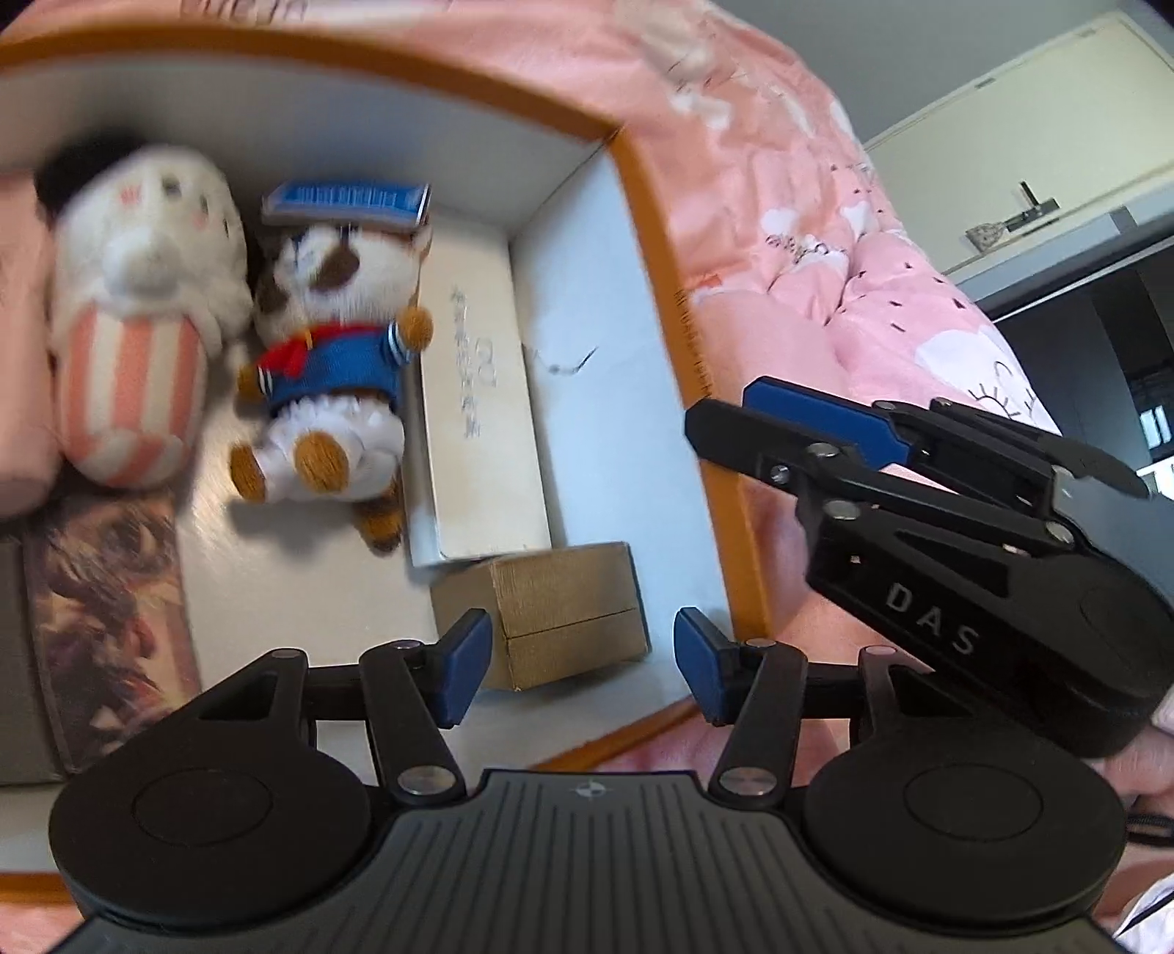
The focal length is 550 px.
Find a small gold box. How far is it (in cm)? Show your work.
Location: (564, 610)
Edges: (526, 553), (553, 681)
Size in the image = sqrt((553 - 526)^2 + (681 - 553)^2) = 131 px
True size ≈ 4.2 cm
Depth = focal length * true size / size in the image = 550 * 4.2 / 131 = 17.6 cm
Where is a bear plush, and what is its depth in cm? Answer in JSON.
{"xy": [340, 323], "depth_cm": 15.3}
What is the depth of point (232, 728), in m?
0.060
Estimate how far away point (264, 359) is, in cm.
14.4
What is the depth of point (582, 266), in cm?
20.2
